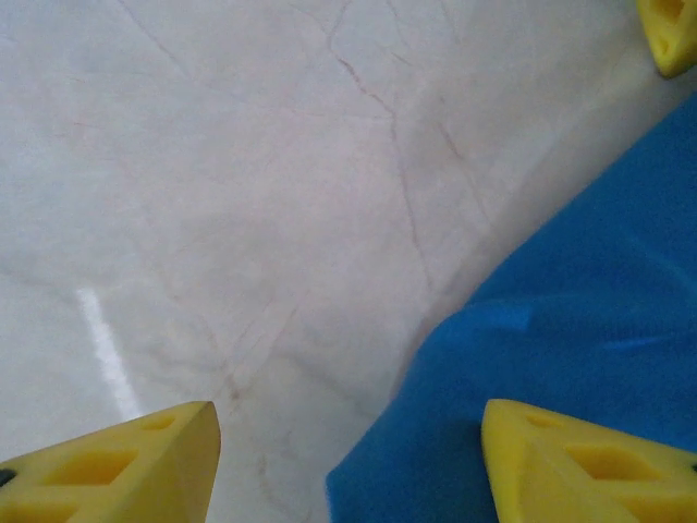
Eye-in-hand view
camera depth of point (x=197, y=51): 147mm
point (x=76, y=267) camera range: 133mm
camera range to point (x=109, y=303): 131mm
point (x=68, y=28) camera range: 148mm
